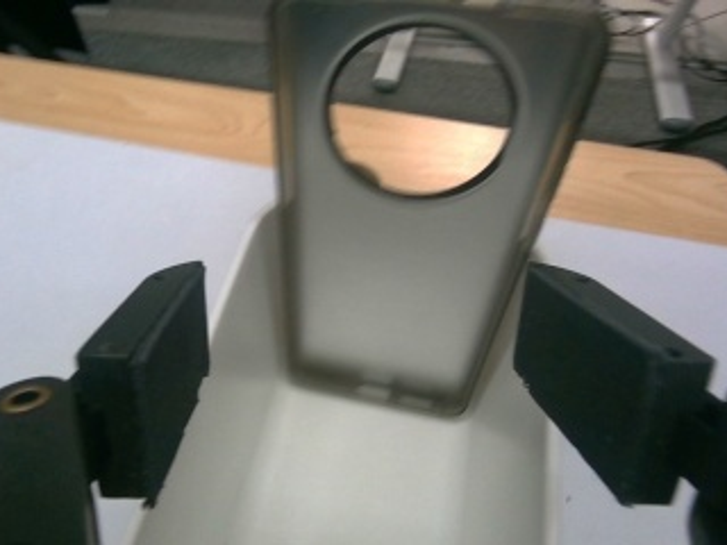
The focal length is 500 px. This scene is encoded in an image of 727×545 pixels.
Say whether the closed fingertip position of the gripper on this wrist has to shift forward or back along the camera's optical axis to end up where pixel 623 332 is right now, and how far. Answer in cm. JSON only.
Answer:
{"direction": "back", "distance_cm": 3.6}

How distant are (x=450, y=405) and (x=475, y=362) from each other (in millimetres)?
31

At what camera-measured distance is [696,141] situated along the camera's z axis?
1.407 metres

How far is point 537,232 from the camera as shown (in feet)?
0.519

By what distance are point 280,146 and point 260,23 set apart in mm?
1792

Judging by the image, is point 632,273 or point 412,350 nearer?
point 412,350

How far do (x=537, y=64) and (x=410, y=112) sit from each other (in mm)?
1377

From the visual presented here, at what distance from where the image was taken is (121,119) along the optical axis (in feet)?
1.224

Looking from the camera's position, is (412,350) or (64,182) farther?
(64,182)

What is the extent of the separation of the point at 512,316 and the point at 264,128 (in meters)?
0.262

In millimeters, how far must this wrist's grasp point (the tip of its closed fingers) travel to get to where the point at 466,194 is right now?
59

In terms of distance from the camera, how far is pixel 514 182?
147 millimetres

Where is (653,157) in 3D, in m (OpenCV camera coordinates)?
(0.202, -0.081, 0.365)

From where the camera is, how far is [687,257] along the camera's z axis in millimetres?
286

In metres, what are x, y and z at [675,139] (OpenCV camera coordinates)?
(0.831, -0.356, 1.397)

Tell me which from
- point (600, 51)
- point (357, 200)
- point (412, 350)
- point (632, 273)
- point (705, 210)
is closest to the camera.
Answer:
point (600, 51)

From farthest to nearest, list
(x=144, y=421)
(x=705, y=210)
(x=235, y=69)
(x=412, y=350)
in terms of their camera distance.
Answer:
(x=235, y=69)
(x=705, y=210)
(x=412, y=350)
(x=144, y=421)

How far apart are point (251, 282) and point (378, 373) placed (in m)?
0.080

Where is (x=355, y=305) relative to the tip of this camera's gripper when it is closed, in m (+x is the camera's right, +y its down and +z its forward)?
(-0.001, 0.006, 0.080)

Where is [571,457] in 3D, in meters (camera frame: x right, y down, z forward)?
(0.088, 0.079, 0.218)

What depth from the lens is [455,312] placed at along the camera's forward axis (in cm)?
18.6

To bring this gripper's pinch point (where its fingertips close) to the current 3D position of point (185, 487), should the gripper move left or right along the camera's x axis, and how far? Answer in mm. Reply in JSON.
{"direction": "left", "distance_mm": 49}

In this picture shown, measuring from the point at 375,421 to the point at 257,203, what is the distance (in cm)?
15.2

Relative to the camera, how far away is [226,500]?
0.600 feet

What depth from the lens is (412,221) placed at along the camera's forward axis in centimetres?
16.2

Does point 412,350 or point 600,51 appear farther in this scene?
point 412,350

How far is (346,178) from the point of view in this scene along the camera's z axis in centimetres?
15.4
